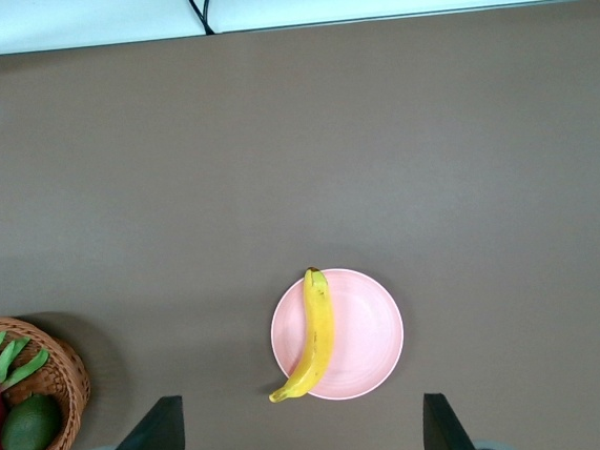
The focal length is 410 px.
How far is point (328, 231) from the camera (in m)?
0.623
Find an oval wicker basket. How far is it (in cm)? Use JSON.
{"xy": [65, 379], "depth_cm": 57.6}
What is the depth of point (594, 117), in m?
0.605
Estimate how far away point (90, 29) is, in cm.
58.5
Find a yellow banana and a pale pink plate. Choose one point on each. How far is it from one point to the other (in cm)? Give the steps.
Yellow banana: at (315, 338), depth ≈ 59.0 cm
Pale pink plate: at (365, 338), depth ≈ 62.0 cm
Difference in the image plane ≈ 7.4 cm
Depth difference = 62.0 − 59.0 = 3.0 cm
Distance = √(difference in the image plane² + depth difference²) = √(7.4² + 3.0²) = 8.0 cm
